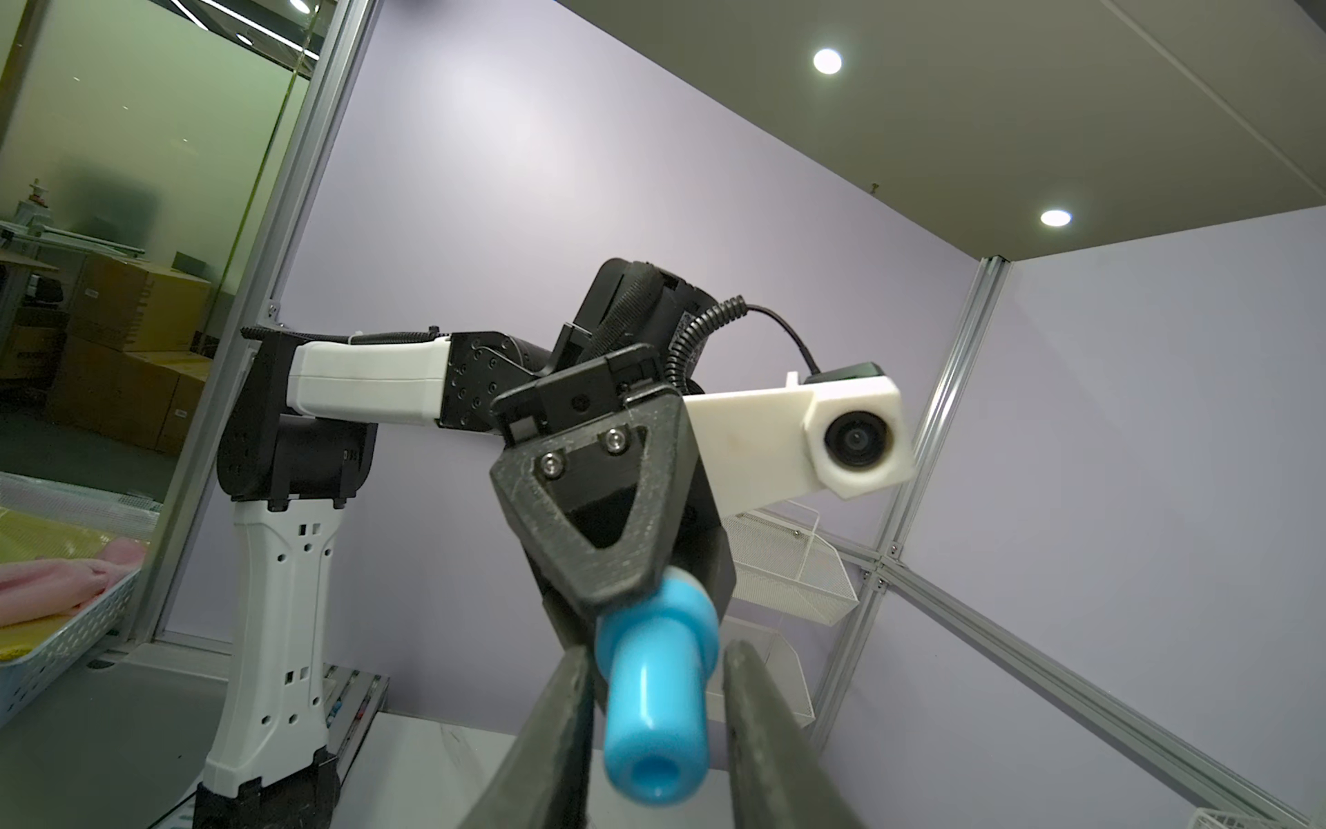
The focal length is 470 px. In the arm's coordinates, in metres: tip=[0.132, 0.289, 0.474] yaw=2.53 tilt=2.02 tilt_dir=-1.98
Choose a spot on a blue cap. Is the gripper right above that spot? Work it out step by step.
Blue cap: pixel (656, 646)
Spot straight below the gripper: (657, 669)
Offset right in the image ≈ -0.004 m
Offset up in the image ≈ -0.010 m, ignoring height (the point only appears above the landing spot because of the viewpoint)
Image right, in the arm's axes = (cos(yaw), sin(yaw)) = (cos(2.53), sin(2.53)) = (-0.819, 0.574)
Image up, in the arm's axes = (-sin(yaw), cos(yaw)) = (-0.574, -0.819)
Move = offset right × image right + offset up × image up = -0.004 × (-0.819, 0.574) + (-0.010) × (-0.574, -0.819) = (0.009, 0.006) m
Goal = tip + move = (0.132, 0.289) + (0.009, 0.006) = (0.141, 0.295) m
Distance to move = √(0.009² + 0.006²) = 0.011 m
Lined up (within 0.02 m)? 0.011 < 0.02, so yes
